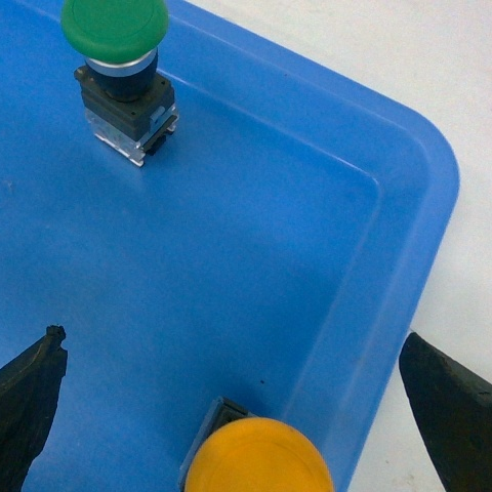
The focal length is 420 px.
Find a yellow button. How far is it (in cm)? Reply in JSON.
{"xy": [253, 455], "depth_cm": 10.3}
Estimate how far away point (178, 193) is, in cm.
20.8
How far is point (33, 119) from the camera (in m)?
0.22
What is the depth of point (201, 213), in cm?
20.6
